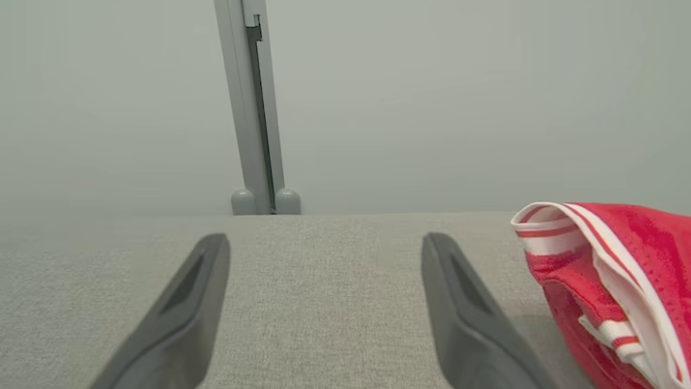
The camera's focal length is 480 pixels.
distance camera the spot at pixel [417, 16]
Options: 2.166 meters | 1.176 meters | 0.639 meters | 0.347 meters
0.639 meters
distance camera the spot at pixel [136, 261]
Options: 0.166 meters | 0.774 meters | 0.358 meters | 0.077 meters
0.358 meters
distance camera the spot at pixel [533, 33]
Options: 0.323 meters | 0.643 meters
0.643 meters
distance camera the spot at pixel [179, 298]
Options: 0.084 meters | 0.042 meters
0.084 meters
